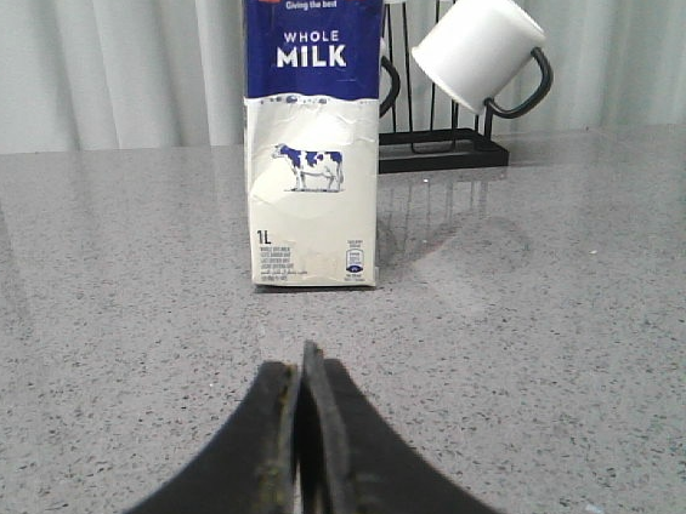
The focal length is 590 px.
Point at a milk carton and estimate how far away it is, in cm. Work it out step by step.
Location: (312, 49)
Opposite edges: (245, 141), (376, 141)
Span in the image = 376 − 245 = 131 px
Physical span ≈ 7.1 cm
Depth = focal length × physical span / span in the image = 590 × 7.1 / 131 = 32.0 cm
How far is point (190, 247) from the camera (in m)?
0.442
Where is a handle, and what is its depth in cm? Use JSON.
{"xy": [546, 75], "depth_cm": 54.2}
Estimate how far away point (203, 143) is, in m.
0.779
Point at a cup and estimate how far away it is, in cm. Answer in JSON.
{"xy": [485, 39], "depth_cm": 52.0}
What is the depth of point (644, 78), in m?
0.751
